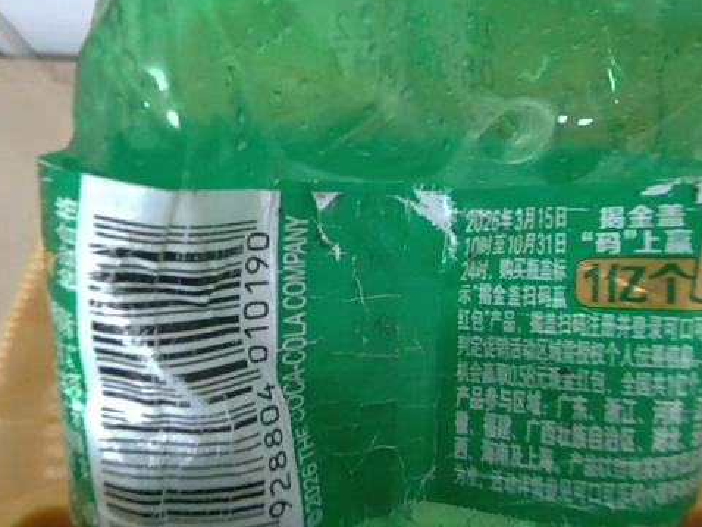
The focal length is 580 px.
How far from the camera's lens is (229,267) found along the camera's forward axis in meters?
0.053

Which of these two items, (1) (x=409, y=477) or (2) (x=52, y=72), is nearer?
(1) (x=409, y=477)

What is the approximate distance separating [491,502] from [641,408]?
0.056ft

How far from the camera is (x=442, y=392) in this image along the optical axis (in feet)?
0.189

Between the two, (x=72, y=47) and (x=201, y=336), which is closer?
(x=201, y=336)

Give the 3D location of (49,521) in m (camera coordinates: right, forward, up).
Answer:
(-0.033, 0.065, -0.029)

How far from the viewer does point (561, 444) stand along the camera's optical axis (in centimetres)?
5.5

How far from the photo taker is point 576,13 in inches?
3.01

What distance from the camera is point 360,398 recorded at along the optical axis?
2.22 inches

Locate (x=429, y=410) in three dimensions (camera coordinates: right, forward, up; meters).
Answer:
(0.008, 0.058, -0.015)

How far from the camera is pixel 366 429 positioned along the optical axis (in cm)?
5.7

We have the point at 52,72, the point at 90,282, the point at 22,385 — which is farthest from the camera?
the point at 52,72

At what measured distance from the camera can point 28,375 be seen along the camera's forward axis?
16.8cm

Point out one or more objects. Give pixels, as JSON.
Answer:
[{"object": "green bottle", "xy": [401, 181]}]

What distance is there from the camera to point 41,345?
17.3 centimetres

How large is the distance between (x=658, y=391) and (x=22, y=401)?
0.167 m

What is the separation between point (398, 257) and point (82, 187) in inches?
1.13
